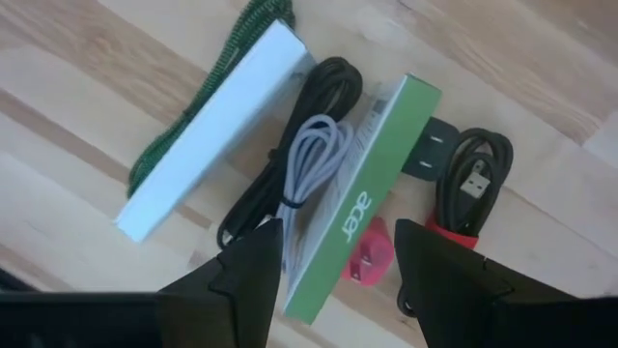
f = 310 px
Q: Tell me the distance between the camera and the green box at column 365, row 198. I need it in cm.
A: 12.7cm
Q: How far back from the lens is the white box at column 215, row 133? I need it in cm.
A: 13.0cm
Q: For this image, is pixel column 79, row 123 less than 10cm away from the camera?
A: No
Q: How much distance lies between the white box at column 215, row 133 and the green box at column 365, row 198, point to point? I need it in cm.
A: 6.7cm
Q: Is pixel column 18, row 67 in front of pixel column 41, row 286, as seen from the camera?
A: Yes
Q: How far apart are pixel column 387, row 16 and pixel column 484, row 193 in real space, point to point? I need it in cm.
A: 12.0cm
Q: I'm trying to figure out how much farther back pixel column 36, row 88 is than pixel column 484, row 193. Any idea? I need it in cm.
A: 3.6cm
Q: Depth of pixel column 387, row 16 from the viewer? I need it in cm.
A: 18.7cm
